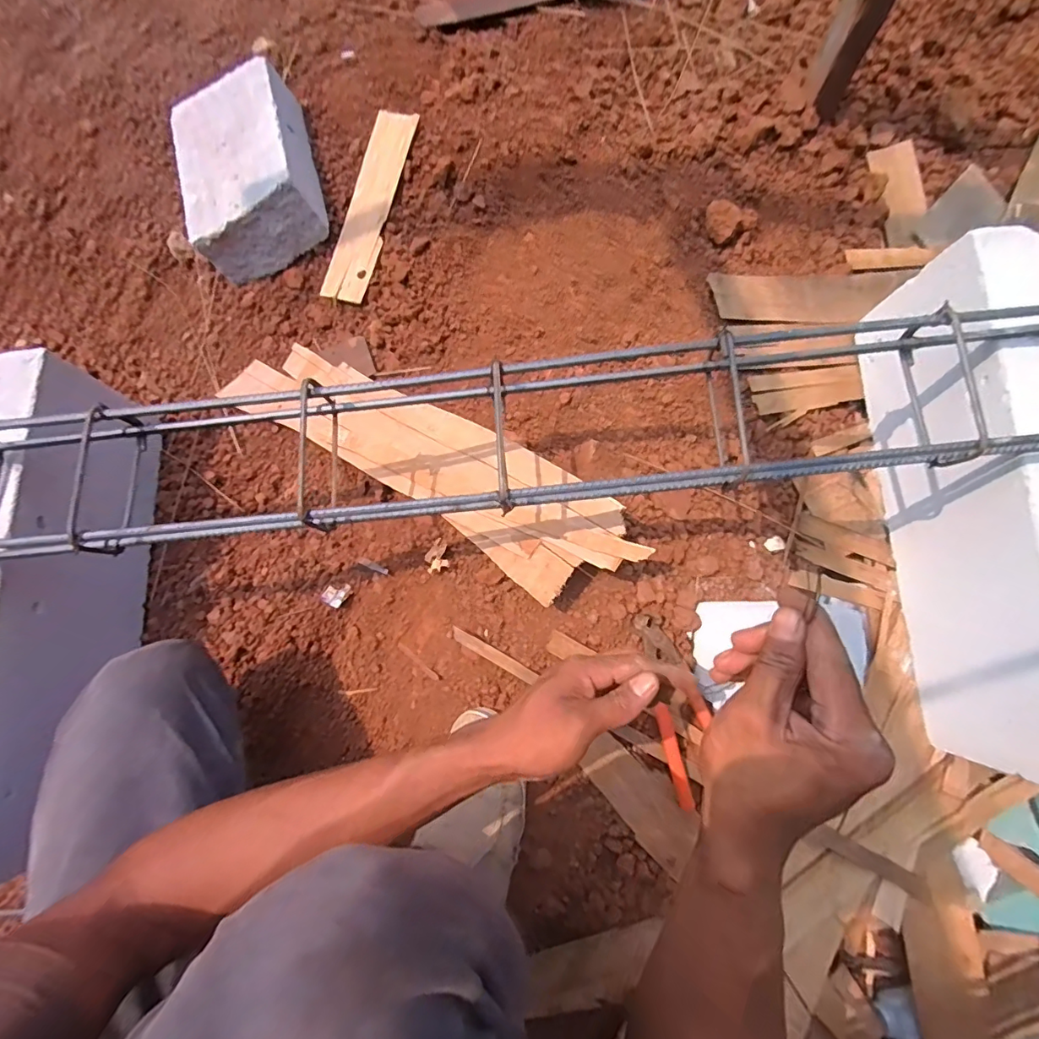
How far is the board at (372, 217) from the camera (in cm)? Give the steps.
Opposite edges: (402, 114), (341, 300)
Physical span ≈ 32.8 cm
Span in the image = √((402 − 341)² + (300 − 114)²) = 196 px
Focal length ≈ 500 px
Distance = focal length × physical span / span in the image = 500 × 32.8 / 196 = 83.7 cm
